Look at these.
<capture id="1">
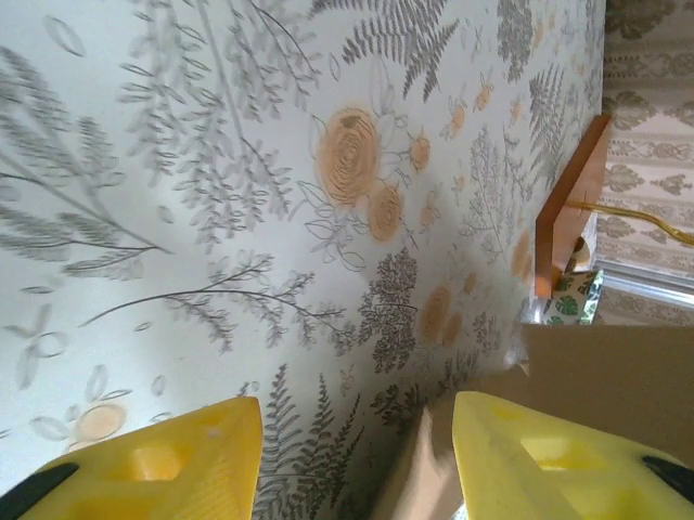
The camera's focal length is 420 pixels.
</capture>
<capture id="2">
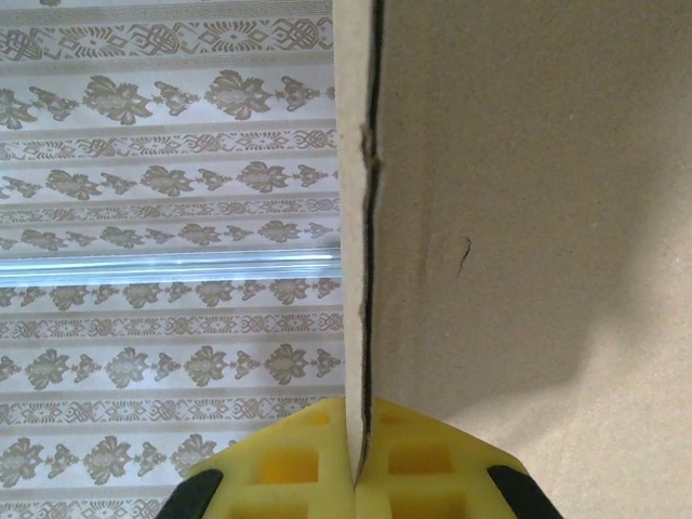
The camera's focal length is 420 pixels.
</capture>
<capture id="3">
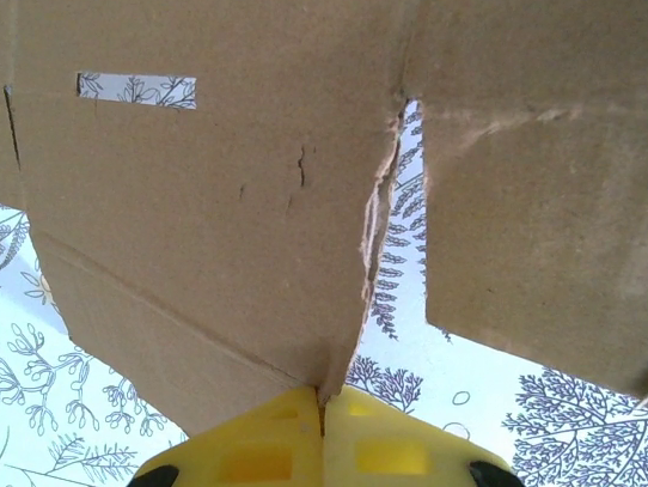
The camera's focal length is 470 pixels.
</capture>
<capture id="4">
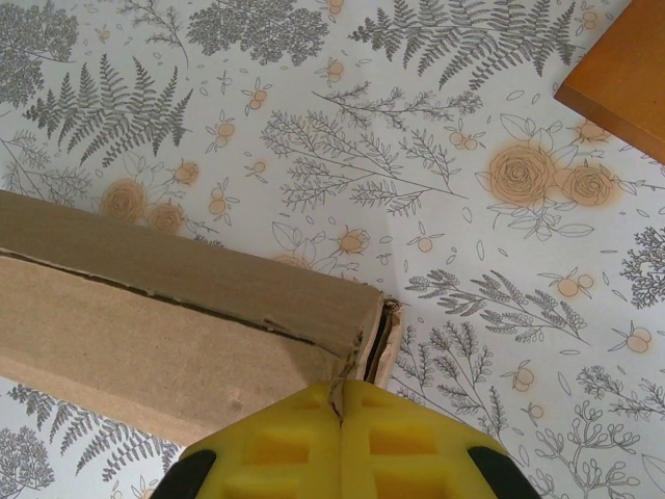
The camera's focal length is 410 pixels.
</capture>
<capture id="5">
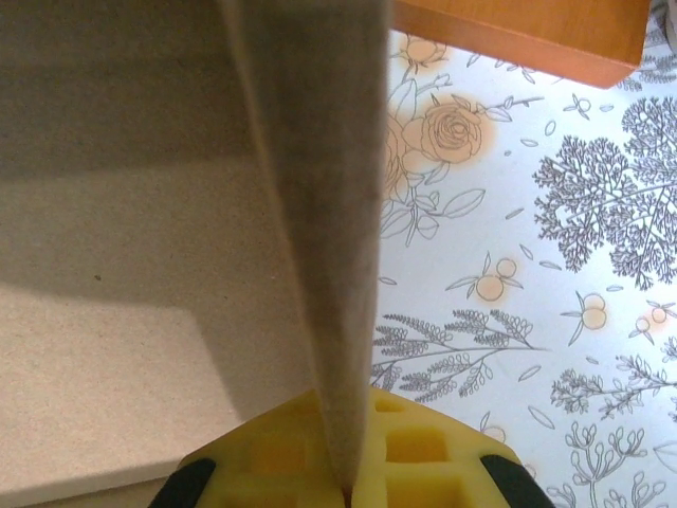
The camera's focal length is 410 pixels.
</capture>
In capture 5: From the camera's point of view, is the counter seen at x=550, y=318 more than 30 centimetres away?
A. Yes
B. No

B

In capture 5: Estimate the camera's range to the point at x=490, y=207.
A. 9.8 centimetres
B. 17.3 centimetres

B

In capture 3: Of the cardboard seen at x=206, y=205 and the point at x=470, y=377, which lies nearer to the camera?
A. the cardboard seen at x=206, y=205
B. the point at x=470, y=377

A

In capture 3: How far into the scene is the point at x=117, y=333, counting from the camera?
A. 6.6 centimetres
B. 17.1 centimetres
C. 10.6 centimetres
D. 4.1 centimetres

B

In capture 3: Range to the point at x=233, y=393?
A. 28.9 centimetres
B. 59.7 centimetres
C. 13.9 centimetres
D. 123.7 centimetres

C

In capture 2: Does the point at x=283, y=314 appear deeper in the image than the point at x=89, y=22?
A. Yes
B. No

A

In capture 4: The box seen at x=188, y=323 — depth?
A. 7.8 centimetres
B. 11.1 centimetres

B

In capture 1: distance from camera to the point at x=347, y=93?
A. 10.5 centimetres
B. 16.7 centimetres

B

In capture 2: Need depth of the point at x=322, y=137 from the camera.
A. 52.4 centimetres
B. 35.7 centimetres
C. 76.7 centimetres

A

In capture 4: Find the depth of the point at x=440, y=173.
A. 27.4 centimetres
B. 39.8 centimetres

A

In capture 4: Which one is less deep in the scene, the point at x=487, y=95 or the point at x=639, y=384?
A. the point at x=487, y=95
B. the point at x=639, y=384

B

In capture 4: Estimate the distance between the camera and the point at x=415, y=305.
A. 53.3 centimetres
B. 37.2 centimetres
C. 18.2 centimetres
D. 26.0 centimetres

D

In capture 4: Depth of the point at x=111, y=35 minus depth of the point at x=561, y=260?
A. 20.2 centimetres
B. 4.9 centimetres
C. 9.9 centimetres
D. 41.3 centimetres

C

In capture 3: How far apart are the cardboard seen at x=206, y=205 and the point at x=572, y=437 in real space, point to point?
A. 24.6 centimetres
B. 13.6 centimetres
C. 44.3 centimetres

B

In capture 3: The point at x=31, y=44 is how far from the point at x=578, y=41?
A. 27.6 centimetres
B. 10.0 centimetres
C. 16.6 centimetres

C

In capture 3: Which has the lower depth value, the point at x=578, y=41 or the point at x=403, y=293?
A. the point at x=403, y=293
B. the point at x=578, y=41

B

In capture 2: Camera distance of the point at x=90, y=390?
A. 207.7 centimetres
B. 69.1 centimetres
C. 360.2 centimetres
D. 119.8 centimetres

B

